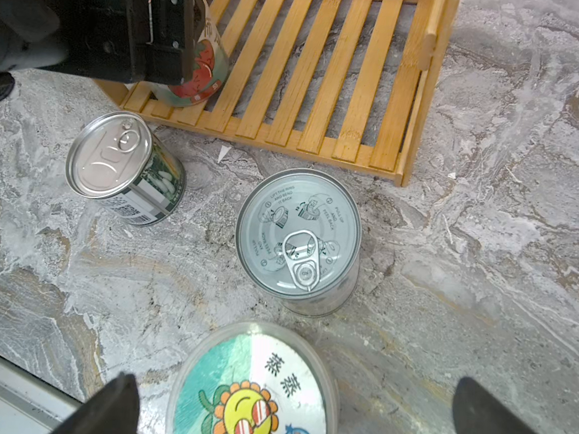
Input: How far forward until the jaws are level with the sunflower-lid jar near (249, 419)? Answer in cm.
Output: 3.8 cm
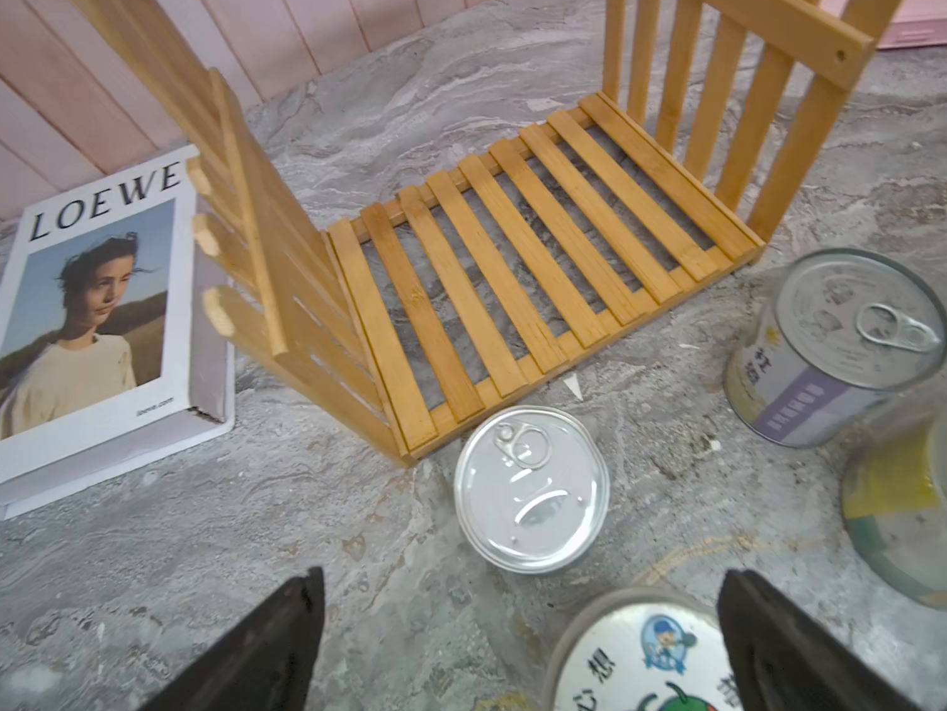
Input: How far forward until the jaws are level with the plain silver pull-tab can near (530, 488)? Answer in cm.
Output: 9.3 cm
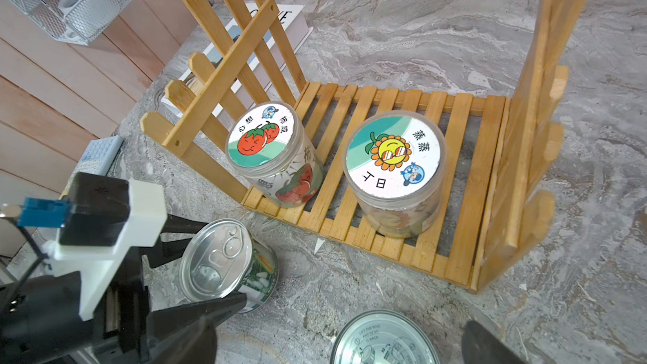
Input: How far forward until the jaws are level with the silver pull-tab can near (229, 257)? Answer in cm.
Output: 12.8 cm
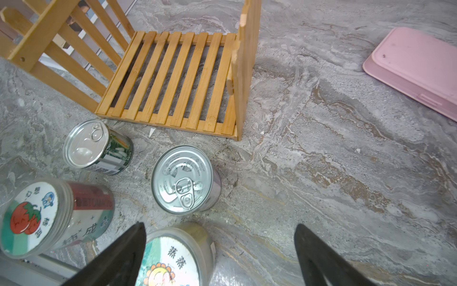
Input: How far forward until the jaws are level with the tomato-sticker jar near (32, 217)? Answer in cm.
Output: 6.4 cm
